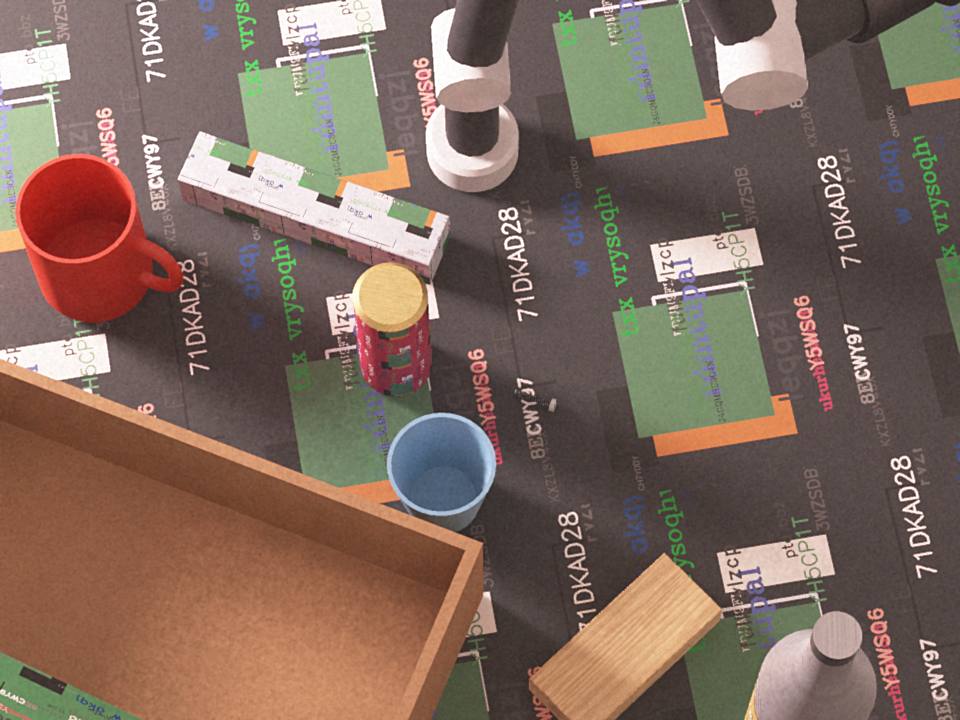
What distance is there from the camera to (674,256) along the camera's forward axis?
2164mm

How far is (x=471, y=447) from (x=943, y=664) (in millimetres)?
371

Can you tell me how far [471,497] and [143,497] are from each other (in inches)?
9.44

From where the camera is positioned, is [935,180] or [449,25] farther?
[935,180]

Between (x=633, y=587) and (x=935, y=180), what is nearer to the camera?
(x=633, y=587)

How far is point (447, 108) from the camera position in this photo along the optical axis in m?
2.10

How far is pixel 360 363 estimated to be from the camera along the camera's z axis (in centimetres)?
211.3

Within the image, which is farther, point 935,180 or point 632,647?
point 935,180

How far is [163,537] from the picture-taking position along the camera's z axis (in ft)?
6.82

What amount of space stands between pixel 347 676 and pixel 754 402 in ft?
1.20

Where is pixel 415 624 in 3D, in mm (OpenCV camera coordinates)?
(-46, 190, 2054)

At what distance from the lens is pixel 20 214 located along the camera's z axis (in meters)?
2.06

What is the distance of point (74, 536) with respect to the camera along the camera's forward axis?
2080mm

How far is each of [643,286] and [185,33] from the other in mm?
414

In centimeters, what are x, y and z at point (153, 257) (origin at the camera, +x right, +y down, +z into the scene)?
(-23.6, -7.4, 206.7)

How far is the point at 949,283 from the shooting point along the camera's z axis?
215.4cm

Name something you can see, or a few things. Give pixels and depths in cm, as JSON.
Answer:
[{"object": "mug", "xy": [85, 225], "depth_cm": 217.1}, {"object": "bottle", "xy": [816, 675], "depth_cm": 177.8}]

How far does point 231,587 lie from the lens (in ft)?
6.78
